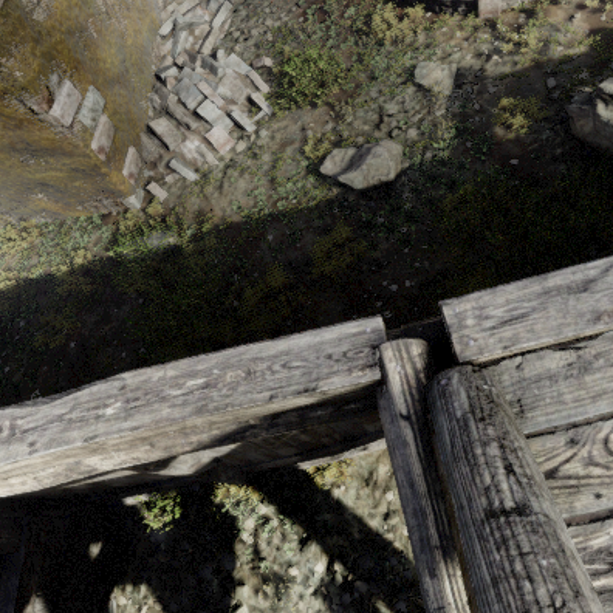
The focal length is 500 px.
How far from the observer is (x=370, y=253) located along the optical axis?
7.29m

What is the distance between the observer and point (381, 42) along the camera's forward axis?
8.85m

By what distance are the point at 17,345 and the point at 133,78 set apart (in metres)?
5.25

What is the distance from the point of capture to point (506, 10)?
8328 millimetres

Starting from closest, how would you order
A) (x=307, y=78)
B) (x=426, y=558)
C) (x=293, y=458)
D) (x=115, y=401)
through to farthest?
(x=426, y=558), (x=115, y=401), (x=293, y=458), (x=307, y=78)

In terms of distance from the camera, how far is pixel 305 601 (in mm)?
6394

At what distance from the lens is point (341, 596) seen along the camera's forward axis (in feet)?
20.7

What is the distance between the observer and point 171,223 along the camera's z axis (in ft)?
28.7

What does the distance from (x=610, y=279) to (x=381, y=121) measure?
627 centimetres

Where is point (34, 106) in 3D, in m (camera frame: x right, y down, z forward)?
(-3.88, -2.89, 6.87)

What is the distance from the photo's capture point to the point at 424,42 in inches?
338

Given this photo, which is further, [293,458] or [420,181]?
[420,181]

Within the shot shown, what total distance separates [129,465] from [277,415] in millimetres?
1218

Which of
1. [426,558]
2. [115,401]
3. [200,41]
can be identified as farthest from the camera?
[200,41]

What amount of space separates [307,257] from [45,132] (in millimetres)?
4402

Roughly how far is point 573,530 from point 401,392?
1.00 metres

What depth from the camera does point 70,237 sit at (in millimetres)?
9235

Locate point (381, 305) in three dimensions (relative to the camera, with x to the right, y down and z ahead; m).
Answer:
(1.04, -0.04, 6.88)

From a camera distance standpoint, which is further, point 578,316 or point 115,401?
point 115,401

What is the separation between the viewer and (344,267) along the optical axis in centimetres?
718

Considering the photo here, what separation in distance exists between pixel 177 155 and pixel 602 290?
8.09 m

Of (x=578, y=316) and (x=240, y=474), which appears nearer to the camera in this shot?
(x=578, y=316)

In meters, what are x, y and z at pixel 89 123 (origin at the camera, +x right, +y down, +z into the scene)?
(-3.47, -2.95, 7.69)
